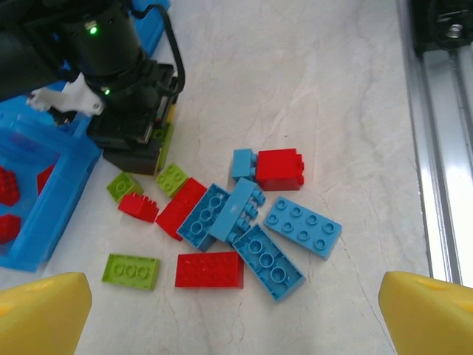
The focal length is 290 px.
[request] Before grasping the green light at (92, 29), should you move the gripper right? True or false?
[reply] false
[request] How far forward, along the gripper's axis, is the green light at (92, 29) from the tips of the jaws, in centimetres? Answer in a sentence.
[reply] The gripper's remaining advance to be level with the green light at (92, 29) is 16.4 cm.
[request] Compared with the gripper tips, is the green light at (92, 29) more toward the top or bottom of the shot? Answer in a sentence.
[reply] The green light at (92, 29) is closer to the top edge than the gripper tips.
